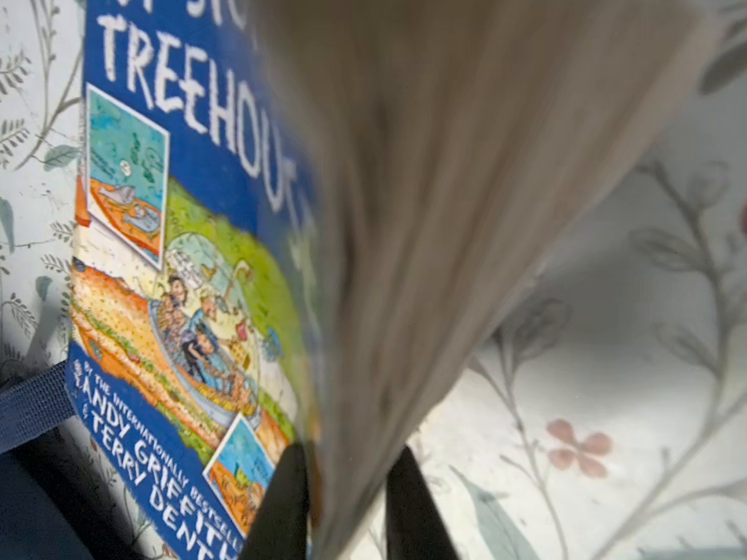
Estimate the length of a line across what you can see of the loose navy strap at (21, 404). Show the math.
Physical span ≈ 2.9 cm
Edge pixels: (11, 383), (37, 437)
Span in the image = sqrt((37 - 11)^2 + (437 - 383)^2) = 60 px
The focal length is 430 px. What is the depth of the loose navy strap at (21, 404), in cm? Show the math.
Depth = focal length * physical span / span in the image = 430 * 2.9 / 60 = 20.8 cm
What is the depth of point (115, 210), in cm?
12.5
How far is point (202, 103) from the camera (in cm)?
9.9
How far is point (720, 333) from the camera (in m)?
0.079
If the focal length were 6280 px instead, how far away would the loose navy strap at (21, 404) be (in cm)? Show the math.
Depth = focal length * physical span / span in the image = 6280 * 2.9 / 60 = 303.5 cm
